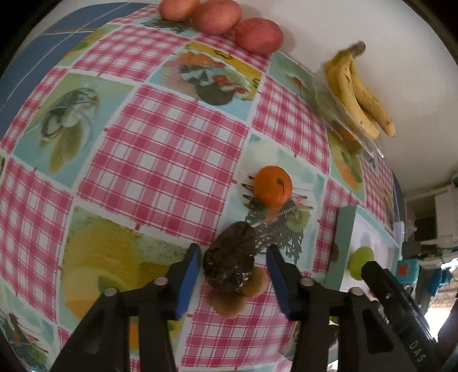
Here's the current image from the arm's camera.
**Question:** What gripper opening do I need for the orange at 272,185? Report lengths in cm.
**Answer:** Close to 3.5 cm.

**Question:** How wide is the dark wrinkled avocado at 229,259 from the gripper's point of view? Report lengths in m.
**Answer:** I'd say 0.034 m.

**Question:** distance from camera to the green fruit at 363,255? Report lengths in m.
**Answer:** Around 0.186 m.

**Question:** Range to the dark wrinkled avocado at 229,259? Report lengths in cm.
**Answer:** Looks like 11.3 cm.

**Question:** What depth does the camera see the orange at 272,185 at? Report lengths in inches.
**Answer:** About 5.6 in from the camera.

